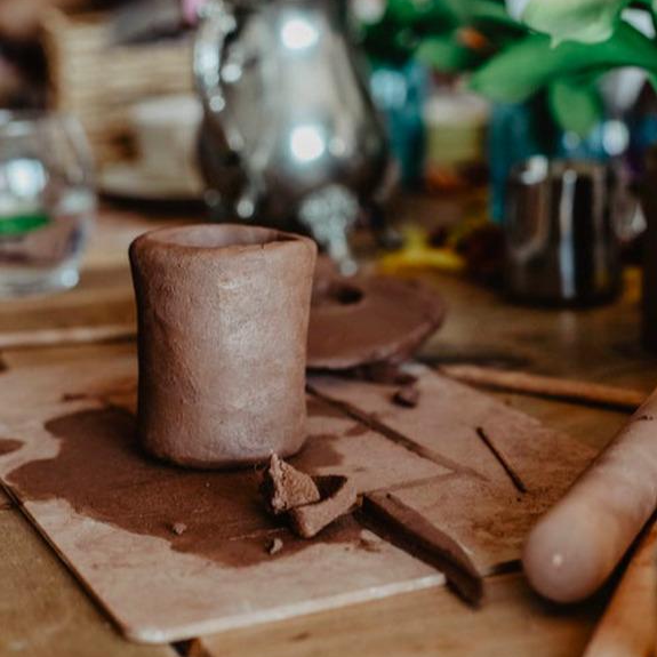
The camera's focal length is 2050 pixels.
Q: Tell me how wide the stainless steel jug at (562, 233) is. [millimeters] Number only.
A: 85
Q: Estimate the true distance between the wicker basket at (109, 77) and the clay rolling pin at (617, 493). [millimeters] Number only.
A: 980
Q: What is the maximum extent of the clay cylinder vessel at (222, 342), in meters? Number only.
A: 0.106
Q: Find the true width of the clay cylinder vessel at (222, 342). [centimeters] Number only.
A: 7.3
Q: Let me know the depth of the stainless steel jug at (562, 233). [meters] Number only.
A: 1.204
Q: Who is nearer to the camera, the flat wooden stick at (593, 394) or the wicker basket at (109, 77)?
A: flat wooden stick
